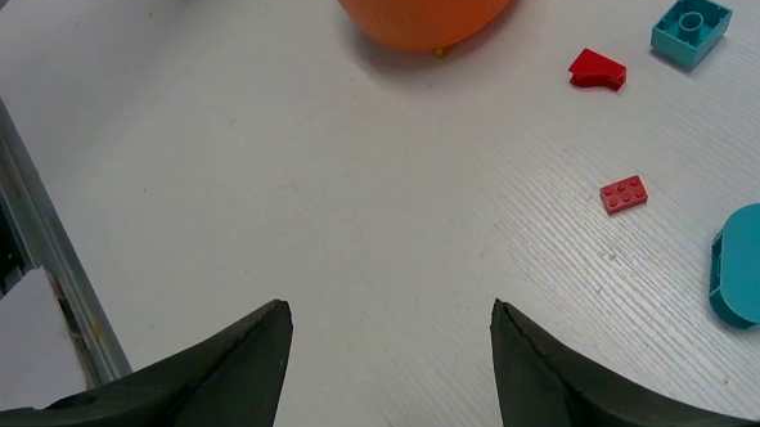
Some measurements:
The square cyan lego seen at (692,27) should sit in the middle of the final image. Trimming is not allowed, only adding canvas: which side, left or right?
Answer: right
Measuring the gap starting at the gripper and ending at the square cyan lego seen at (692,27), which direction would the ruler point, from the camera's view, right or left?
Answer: right
